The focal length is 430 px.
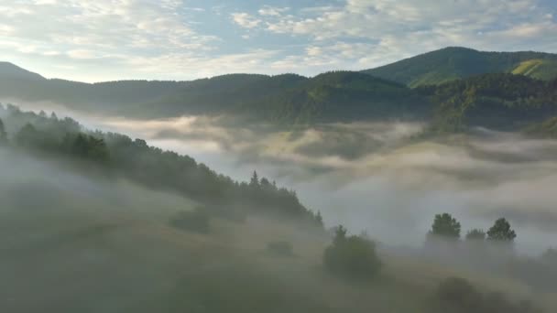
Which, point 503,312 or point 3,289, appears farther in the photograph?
point 503,312

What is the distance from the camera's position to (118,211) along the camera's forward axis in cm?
5769

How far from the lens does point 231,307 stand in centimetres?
3631

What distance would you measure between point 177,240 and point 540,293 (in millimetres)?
48944

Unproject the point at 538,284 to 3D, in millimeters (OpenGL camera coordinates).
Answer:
(39350, -19363, -65750)

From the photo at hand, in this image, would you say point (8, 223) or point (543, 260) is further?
point (543, 260)

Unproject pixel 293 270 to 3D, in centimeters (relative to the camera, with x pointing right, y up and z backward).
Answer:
(167, -1257, -4781)

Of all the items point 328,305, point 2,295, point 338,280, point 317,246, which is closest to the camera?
point 2,295

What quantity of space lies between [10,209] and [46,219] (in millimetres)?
4373

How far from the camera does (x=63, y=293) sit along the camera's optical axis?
33.8 meters

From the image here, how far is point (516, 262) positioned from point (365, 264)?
1727 inches

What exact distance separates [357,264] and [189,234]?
21.4 meters

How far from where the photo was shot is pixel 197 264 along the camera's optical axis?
144 ft

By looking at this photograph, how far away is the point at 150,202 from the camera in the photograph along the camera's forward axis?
71375 mm

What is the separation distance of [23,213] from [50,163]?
94.7 ft

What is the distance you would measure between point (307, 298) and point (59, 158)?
2298 inches

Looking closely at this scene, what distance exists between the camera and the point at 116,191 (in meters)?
72.7

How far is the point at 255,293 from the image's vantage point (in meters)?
39.8

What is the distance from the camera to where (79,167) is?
75688 millimetres

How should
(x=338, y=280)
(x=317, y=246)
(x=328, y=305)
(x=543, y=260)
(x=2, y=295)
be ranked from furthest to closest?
(x=543, y=260), (x=317, y=246), (x=338, y=280), (x=328, y=305), (x=2, y=295)

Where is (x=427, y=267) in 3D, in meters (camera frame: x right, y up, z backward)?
(20.92, -15.64, -60.97)

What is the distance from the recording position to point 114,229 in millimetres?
48406

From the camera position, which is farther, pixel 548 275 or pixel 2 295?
pixel 548 275
